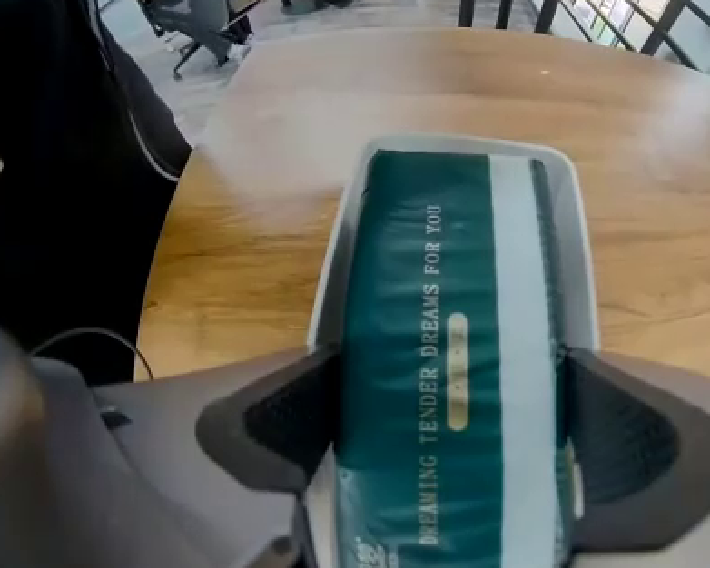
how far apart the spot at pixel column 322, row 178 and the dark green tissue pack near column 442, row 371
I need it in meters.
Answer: about 0.192m
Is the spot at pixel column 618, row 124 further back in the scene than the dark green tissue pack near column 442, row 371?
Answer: yes
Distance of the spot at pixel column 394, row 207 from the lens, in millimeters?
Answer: about 94mm
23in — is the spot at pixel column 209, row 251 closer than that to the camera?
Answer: yes
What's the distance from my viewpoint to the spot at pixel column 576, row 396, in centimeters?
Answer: about 6.4cm
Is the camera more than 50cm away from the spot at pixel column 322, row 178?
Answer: no
